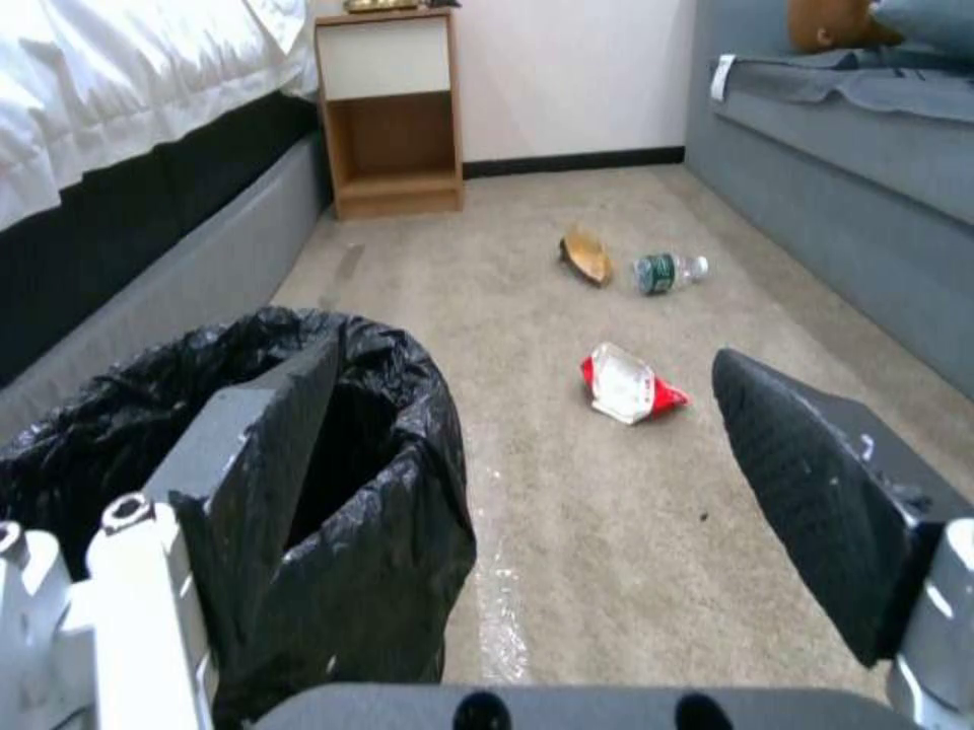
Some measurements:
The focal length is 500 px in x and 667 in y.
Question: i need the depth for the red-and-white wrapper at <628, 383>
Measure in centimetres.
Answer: Estimated at 76.1 cm.

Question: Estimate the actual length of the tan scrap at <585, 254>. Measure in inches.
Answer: I'd guess 6.1 in.

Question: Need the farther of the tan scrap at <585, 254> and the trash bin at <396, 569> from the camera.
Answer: The tan scrap, I'd say.

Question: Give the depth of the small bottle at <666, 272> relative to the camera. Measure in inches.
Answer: Its depth is about 41.2 in.

